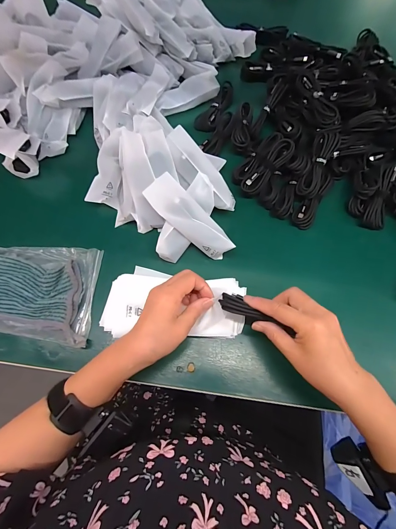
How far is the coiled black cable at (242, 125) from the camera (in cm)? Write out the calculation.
Opposite edges: (244, 102), (241, 154)
Physical span: about 9.5 cm
Span in the image = sqrt((244 - 241)^2 + (154 - 102)^2) = 52 px
Focal length: about 270 px
Depth = focal length * physical span / span in the image = 270 * 9.5 / 52 = 49.3 cm
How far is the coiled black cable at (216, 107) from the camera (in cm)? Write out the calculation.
Opposite edges: (232, 85), (196, 130)
Physical span: about 11.2 cm
Span in the image = sqrt((232 - 196)^2 + (130 - 85)^2) = 58 px
Depth = focal length * physical span / span in the image = 270 * 11.2 / 58 = 52.1 cm
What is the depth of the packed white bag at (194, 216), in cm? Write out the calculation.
Opposite edges: (152, 183), (222, 258)
Physical span: about 15.5 cm
Span in the image = sqrt((222 - 152)^2 + (258 - 183)^2) = 103 px
Depth = focal length * physical span / span in the image = 270 * 15.5 / 103 = 40.6 cm
